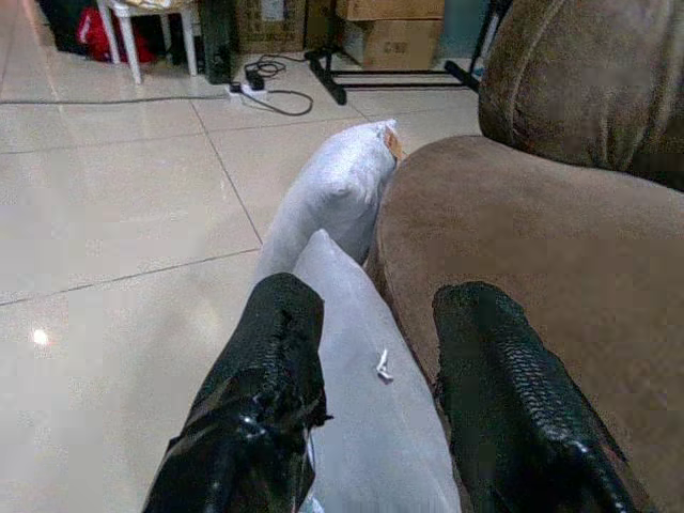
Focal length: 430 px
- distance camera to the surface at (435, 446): 0.279 meters
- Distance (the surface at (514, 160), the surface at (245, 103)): 1.161 meters
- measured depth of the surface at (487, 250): 0.427 meters
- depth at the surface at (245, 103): 1.502 meters
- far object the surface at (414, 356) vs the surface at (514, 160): the surface at (514, 160)
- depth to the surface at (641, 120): 0.581 meters
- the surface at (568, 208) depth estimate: 0.488 meters
